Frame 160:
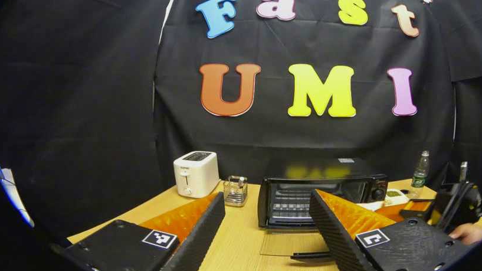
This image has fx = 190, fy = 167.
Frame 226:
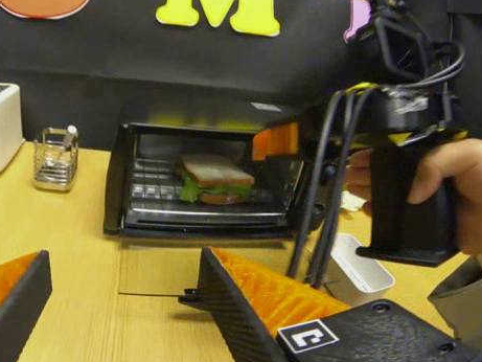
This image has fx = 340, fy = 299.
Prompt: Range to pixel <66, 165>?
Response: 50.7 cm

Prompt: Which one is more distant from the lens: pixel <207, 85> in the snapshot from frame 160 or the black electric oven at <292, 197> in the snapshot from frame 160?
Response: pixel <207, 85> in the snapshot from frame 160

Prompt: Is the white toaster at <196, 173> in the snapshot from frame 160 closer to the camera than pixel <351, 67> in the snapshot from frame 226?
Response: yes

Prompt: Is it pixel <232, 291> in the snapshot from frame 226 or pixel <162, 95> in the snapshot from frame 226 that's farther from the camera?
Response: pixel <162, 95> in the snapshot from frame 226

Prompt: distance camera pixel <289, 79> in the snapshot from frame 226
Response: 87.8 cm

